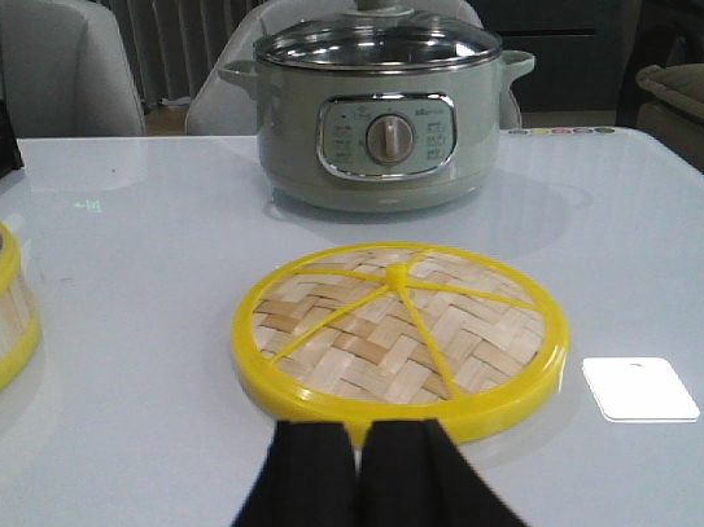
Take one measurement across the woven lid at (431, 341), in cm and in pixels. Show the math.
True span ~ 21.0 cm
Endpoints: (234, 346), (567, 338)
Apparent span = sqrt((567 - 234)**2 + (346 - 338)**2) = 333 px
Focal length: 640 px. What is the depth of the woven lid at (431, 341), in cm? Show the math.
Depth = focal length * true span / apparent span = 640 * 21.0 / 333 = 40.4 cm
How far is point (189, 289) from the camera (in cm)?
50.9
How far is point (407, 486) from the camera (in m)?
0.09
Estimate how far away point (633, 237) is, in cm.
57.6
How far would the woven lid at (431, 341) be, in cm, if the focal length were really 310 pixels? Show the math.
Depth = focal length * true span / apparent span = 310 * 21.0 / 333 = 19.5 cm
